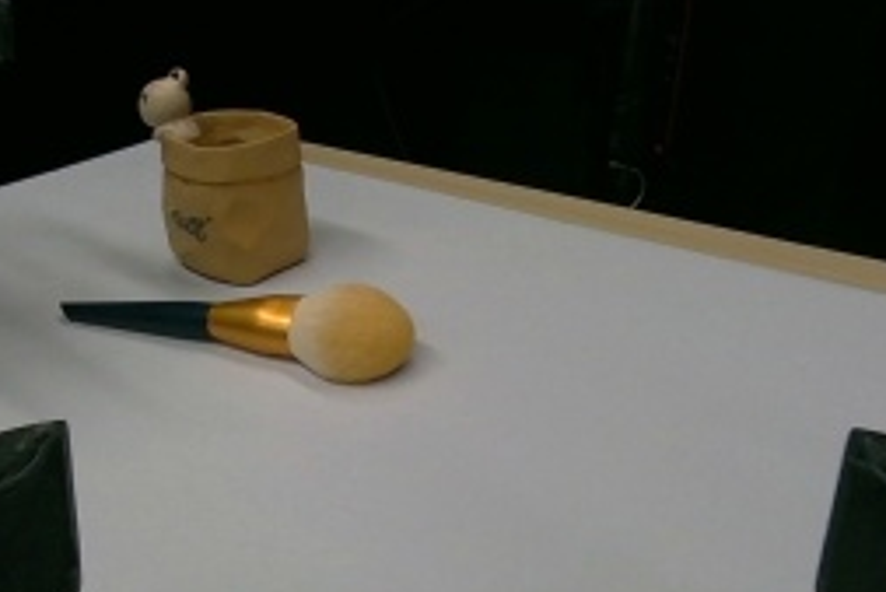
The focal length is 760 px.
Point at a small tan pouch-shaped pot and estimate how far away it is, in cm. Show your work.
Pixel: (232, 204)
Endpoints: (162, 196), (302, 196)
Size in the image = 302 − 162 = 140 px
Physical size ≈ 7.7 cm
Depth = focal length × physical size / size in the image = 760 × 7.7 / 140 = 41.8 cm
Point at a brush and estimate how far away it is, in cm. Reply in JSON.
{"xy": [337, 327], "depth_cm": 31.9}
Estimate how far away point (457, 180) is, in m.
0.57
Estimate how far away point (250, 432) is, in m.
0.31
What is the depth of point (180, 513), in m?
0.27
